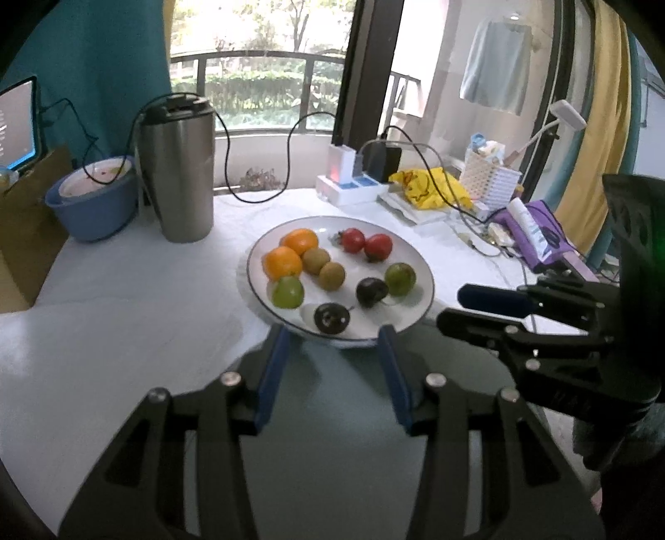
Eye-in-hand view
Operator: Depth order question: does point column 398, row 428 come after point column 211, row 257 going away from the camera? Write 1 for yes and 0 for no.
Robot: 0
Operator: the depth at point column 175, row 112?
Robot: around 181 mm
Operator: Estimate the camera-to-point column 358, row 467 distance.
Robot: around 128 mm
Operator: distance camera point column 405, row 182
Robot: around 387 mm
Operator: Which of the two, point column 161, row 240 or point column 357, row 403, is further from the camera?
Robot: point column 161, row 240
